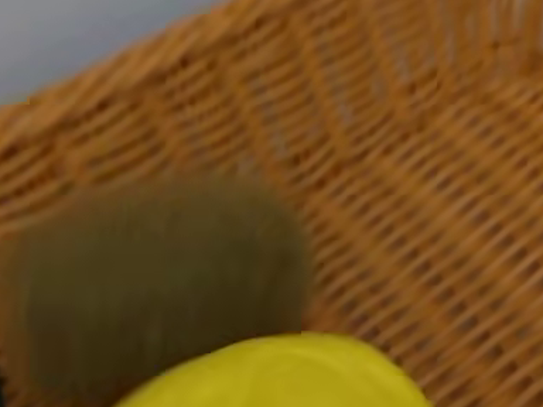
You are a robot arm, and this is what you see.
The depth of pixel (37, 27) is 0.353 meters.
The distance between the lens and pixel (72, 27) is 0.362 meters.
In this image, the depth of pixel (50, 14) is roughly 0.353 meters.
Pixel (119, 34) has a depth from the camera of 0.375 meters.
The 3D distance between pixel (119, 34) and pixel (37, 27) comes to 0.037 meters.
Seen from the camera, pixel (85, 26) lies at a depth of 0.364 meters.
